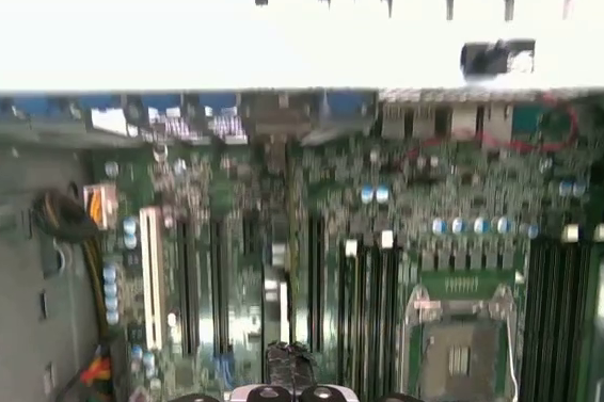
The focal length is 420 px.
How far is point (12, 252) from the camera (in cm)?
18.5
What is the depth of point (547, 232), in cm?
26.5
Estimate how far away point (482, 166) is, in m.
0.262
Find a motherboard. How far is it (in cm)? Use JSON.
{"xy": [415, 243], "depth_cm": 26.7}
